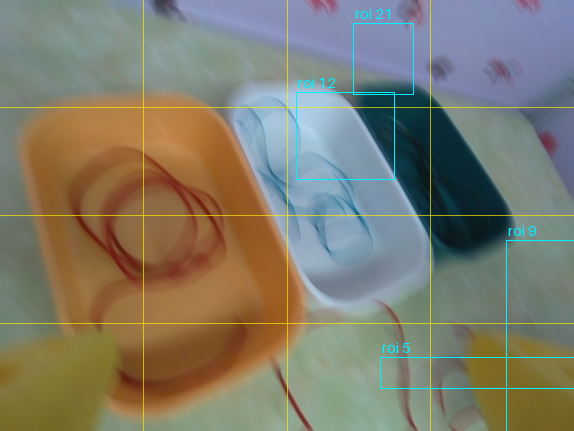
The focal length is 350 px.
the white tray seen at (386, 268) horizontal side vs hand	Right
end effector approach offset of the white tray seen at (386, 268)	24 centimetres
